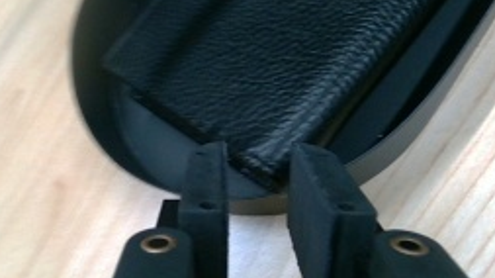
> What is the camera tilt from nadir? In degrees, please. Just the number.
26
